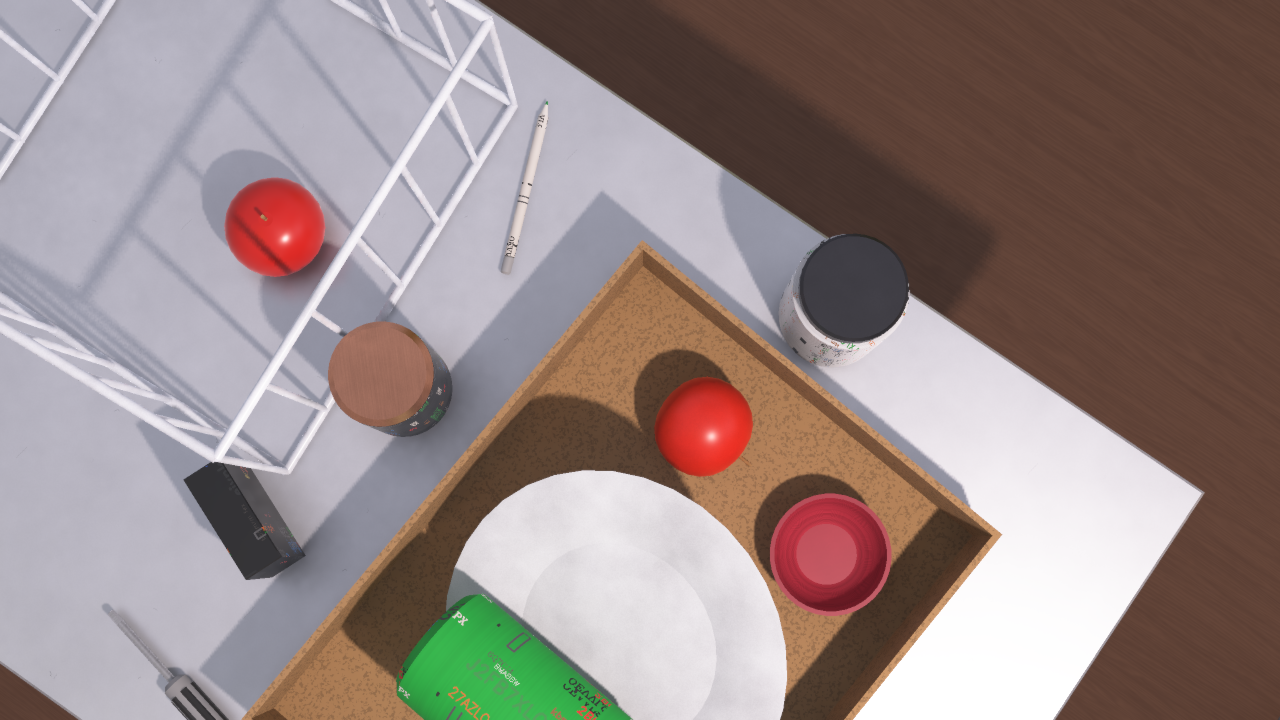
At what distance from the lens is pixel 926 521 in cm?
125.1

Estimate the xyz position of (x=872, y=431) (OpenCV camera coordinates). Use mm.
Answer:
(150, 46, 1185)

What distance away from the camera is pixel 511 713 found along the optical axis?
1.11m

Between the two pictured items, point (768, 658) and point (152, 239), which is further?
point (152, 239)

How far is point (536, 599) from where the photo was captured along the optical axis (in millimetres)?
1191

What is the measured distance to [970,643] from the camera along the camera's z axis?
1246 mm

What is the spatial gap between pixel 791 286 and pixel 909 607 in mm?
247

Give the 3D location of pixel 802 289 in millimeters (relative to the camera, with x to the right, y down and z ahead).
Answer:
(99, -43, 1124)

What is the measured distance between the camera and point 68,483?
1.26m

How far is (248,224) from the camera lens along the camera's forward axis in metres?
1.21

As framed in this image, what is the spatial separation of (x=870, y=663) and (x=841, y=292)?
27.3cm

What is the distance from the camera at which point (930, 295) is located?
193.1cm

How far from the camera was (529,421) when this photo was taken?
1.26 metres

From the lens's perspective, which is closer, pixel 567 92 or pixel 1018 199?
pixel 567 92

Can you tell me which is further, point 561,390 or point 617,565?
point 561,390

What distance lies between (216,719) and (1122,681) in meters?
1.03

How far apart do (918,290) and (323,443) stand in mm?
853
